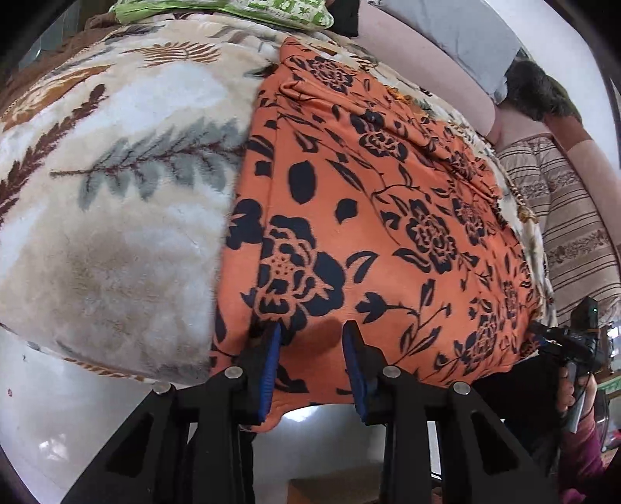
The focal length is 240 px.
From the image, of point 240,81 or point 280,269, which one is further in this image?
point 240,81

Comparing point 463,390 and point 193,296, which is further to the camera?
point 193,296

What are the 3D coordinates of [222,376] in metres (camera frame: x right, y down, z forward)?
(-0.031, 0.039, 0.075)

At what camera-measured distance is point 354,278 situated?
134mm

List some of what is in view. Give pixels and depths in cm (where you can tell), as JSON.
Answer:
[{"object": "orange garment", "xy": [388, 202], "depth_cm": 17.6}, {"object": "striped cover", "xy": [574, 216]}, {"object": "plush cream blanket", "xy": [116, 186], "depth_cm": 10.1}, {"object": "pale glossy floor", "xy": [58, 406]}]

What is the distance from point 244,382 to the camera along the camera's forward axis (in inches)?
2.91

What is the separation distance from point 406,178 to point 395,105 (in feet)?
0.59

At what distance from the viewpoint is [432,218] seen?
200 mm

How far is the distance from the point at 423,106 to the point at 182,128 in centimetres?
54.5

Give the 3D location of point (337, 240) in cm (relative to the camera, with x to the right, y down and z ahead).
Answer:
(1.6, -1.5, 13.5)

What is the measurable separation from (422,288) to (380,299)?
45 mm

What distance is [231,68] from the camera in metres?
0.19

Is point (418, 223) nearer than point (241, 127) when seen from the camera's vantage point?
No

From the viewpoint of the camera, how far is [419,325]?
0.15 m

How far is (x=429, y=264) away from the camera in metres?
0.17

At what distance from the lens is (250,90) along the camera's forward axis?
18.1 centimetres

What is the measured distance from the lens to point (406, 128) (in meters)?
0.24

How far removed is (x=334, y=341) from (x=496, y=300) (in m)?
0.23
